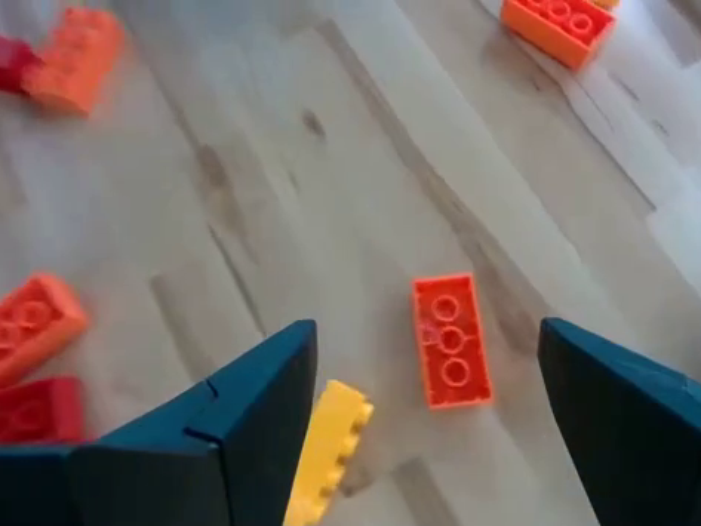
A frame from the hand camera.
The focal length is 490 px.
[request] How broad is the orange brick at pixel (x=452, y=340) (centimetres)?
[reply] About 3.2 centimetres.
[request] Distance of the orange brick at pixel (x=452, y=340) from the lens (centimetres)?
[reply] 24.0 centimetres or so.
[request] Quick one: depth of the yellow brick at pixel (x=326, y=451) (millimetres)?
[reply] 216 millimetres from the camera.
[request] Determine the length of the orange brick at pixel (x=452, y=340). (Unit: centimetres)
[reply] About 6.4 centimetres, I think.
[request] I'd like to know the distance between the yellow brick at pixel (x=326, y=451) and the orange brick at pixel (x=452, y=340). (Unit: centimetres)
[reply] Looks like 7.9 centimetres.
